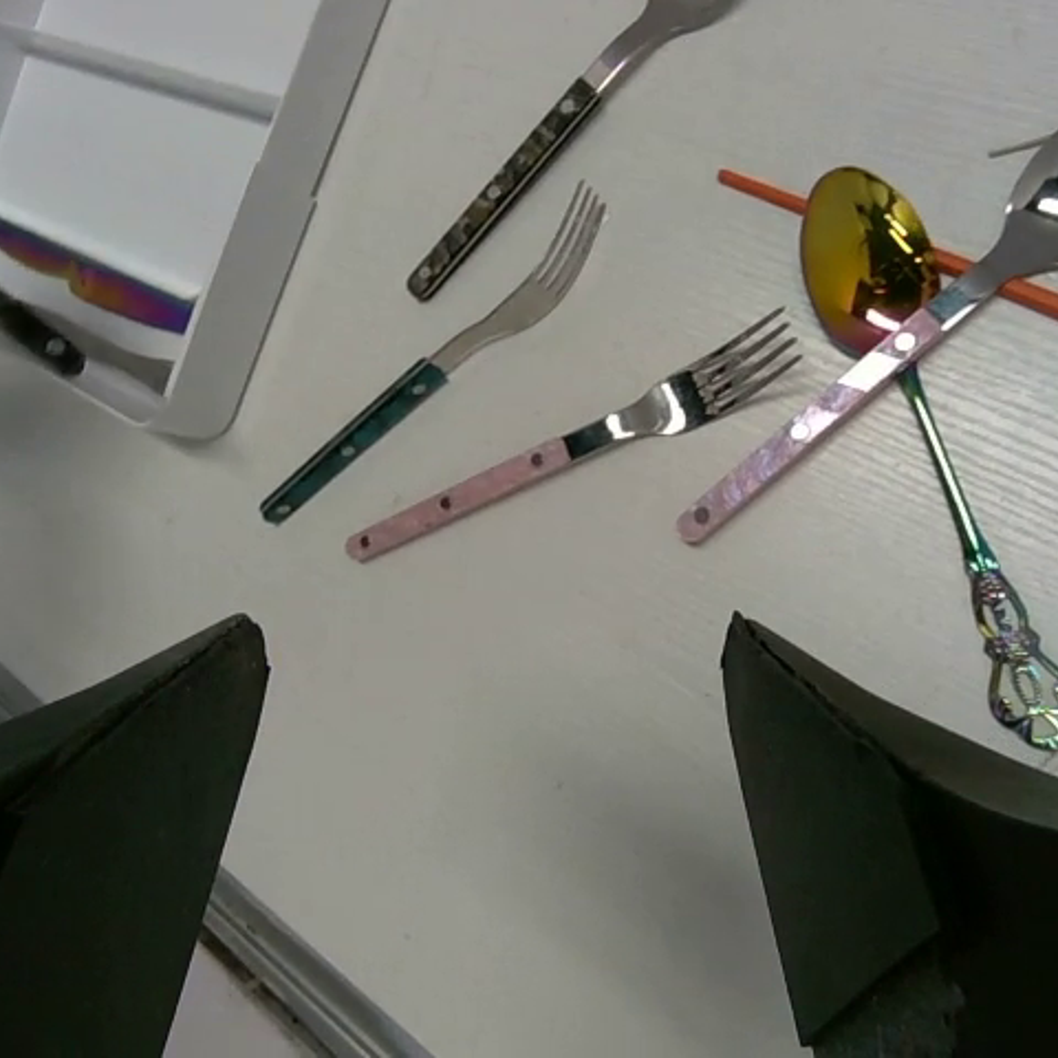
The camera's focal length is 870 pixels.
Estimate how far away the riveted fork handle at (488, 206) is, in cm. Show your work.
Actual size ≈ 11.3 cm
Edges: (413, 292), (593, 88)
Size in the image = √((593 − 413)² + (292 − 88)²) = 272 px
Distance = focal length × actual size ÷ size in the image = 870 × 11.3 ÷ 272 = 36.1 cm
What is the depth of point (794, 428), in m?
0.308
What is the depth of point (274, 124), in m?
0.389
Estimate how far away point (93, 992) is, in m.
0.091
